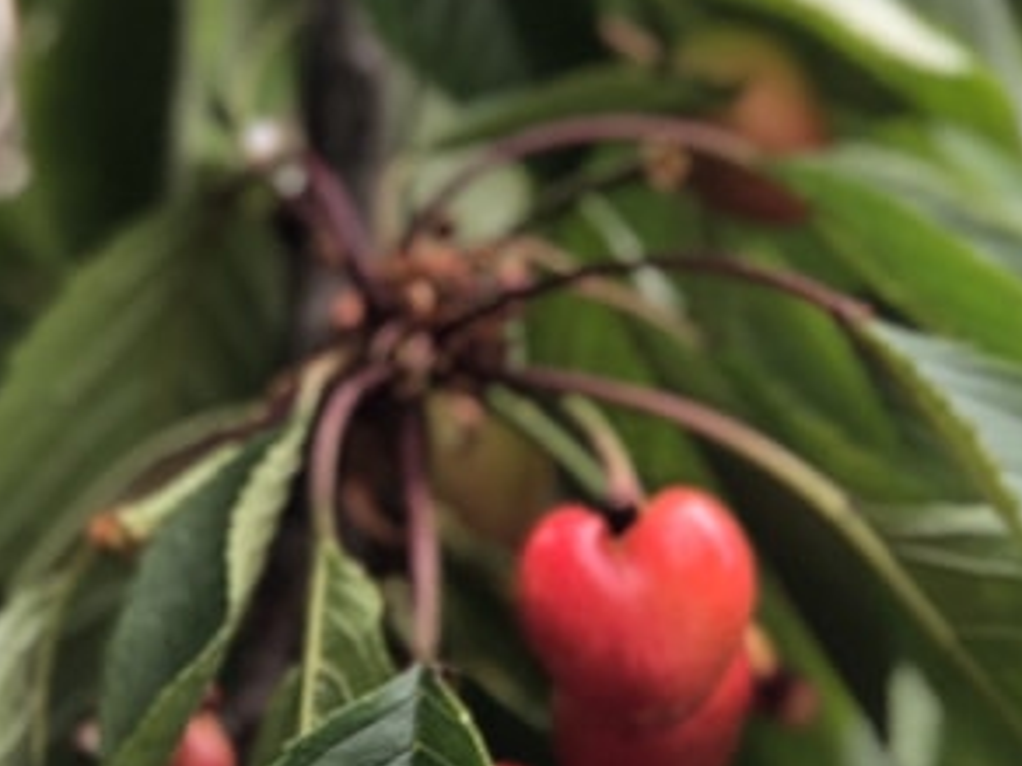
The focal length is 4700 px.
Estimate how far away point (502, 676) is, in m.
0.511
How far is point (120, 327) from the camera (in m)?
0.555
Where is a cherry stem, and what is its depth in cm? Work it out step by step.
Location: (670, 264)
Endpoints: (435, 323), (866, 302)
Size in the image = √((866 - 435)² + (323 - 302)²) = 432 px
True size ≈ 4.3 cm
Distance from the camera = focal length · true size / size in the image = 4700 · 4.3 / 432 = 46.8 cm
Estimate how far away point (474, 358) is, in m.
0.503
